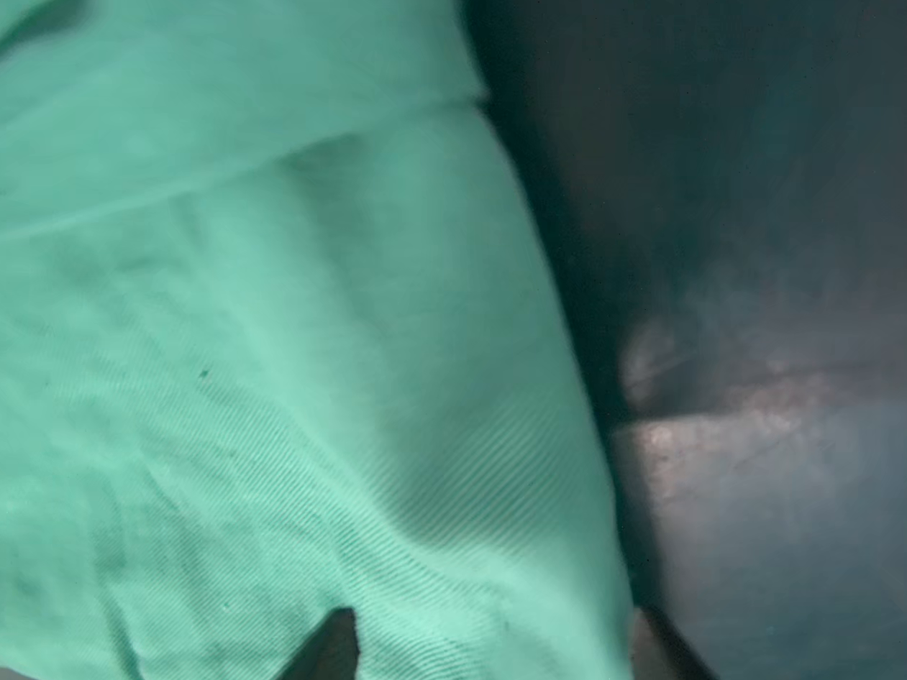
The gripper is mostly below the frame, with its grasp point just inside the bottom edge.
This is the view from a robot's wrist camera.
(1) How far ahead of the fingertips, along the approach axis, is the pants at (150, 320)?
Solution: 50 millimeters
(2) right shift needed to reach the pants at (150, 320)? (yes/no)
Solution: No
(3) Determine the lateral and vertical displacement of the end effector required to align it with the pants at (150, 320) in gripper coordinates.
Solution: Left 81 millimeters / up 45 millimeters
